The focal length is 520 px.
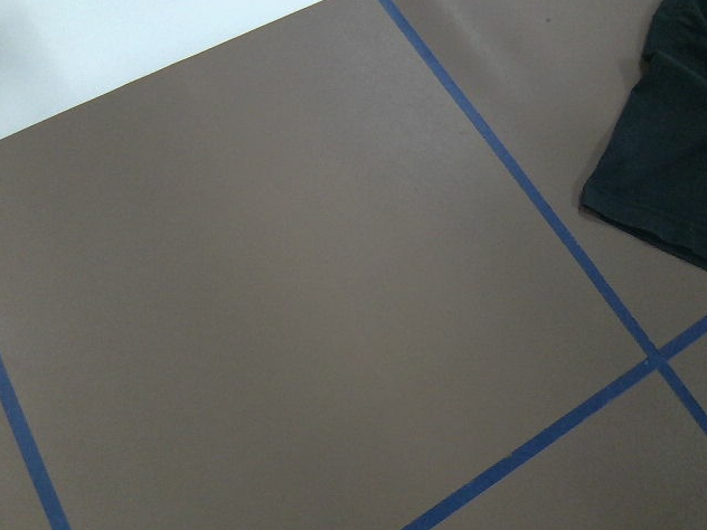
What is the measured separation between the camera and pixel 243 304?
1.227 feet

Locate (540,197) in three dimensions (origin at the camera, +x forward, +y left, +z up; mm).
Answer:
(415, -149, 54)

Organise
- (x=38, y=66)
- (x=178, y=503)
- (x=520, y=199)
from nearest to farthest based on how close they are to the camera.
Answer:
(x=178, y=503) < (x=520, y=199) < (x=38, y=66)

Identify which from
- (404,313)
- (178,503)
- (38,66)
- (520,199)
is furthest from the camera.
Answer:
(38,66)

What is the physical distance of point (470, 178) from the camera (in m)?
0.417

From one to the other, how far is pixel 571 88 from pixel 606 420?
276 millimetres

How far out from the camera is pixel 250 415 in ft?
1.150

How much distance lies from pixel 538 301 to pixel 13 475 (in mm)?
375

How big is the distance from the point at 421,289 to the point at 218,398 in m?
0.162

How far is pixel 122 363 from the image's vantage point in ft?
1.169

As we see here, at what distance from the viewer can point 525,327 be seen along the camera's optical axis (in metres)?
0.380

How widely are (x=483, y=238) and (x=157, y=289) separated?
24.6cm

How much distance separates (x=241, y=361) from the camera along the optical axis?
361 mm

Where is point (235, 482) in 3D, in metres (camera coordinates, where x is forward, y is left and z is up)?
(0.337, 0.076, -0.141)

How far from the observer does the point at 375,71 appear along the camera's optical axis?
1.458 feet

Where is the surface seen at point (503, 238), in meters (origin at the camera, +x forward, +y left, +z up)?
(0.401, -0.116, 0.020)

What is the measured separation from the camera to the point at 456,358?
37.0 centimetres

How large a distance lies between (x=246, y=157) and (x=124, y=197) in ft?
0.317

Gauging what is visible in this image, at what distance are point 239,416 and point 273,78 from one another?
272 millimetres

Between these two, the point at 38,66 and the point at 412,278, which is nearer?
the point at 412,278

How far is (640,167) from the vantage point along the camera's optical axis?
0.425 m

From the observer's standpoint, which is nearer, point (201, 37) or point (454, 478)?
point (454, 478)

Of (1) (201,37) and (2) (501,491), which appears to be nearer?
(2) (501,491)
